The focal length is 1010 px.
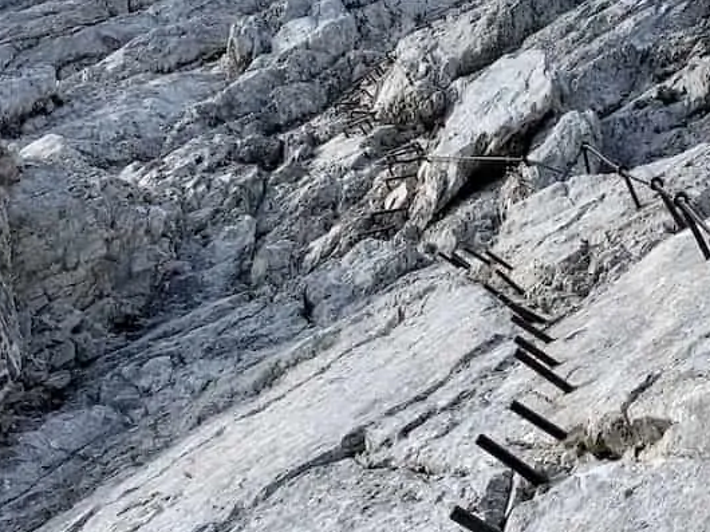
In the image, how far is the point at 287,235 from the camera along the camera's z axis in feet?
105

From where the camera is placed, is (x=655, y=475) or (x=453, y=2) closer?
(x=655, y=475)

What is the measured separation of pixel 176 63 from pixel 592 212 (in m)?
35.4

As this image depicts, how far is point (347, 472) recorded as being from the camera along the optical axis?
50.0ft

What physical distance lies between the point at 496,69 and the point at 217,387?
13.3 metres

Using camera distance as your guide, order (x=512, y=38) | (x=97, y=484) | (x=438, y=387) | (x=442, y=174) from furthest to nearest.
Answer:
(x=512, y=38)
(x=442, y=174)
(x=97, y=484)
(x=438, y=387)

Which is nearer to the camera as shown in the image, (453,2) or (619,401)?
(619,401)

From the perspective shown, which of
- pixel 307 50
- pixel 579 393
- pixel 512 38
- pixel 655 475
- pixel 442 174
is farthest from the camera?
pixel 307 50

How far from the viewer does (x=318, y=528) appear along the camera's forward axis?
13.9 metres

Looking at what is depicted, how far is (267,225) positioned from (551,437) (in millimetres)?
21963

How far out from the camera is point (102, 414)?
25543 millimetres

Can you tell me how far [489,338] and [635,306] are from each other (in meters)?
3.15

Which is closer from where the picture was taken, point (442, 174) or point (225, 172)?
point (442, 174)

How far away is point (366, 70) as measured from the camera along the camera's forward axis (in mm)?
42941

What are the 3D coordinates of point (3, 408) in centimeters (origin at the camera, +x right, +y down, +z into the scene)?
(-815, 338, 2558)

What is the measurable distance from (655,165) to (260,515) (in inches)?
501

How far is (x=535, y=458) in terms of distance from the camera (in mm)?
12221

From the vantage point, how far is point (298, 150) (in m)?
37.5

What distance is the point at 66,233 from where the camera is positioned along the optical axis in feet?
103

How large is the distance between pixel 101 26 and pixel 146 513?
4618 cm

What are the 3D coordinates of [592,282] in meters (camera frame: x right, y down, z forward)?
(4.60, 0.31, 19.08)

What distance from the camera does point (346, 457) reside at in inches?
623

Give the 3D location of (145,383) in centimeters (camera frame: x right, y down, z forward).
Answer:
(-509, 295, 2632)
